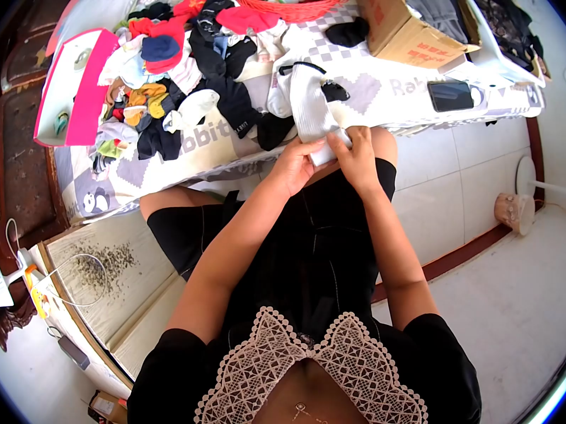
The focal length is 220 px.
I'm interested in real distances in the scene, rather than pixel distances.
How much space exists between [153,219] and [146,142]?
203mm

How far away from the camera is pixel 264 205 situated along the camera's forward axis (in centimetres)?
35.8

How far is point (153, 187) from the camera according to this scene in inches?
19.37

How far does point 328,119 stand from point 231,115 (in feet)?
0.672

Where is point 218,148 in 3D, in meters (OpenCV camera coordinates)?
(-0.143, -0.142, 0.458)

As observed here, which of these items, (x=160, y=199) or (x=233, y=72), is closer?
(x=233, y=72)

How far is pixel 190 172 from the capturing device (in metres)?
0.489

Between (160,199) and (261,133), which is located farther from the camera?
(160,199)

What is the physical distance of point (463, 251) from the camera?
93.1 centimetres

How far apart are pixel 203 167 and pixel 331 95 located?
1.066ft

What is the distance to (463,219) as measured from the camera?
918 mm

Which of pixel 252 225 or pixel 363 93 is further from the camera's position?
pixel 363 93

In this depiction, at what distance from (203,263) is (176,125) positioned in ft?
0.909

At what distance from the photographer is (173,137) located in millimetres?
422

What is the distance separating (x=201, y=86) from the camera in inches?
15.15

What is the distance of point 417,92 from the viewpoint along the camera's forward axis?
0.394 metres

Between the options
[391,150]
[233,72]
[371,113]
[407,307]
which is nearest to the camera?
[407,307]

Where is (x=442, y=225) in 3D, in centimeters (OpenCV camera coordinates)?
(84.0, 7.3, 92.6)

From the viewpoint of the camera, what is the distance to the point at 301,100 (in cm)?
38.5

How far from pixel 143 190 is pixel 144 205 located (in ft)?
0.150

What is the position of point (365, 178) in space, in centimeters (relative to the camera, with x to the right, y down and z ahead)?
(13.4, -5.4, 33.4)

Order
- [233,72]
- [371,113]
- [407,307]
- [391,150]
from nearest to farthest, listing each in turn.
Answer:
[407,307]
[233,72]
[371,113]
[391,150]

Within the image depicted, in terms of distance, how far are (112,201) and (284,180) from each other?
0.511 m
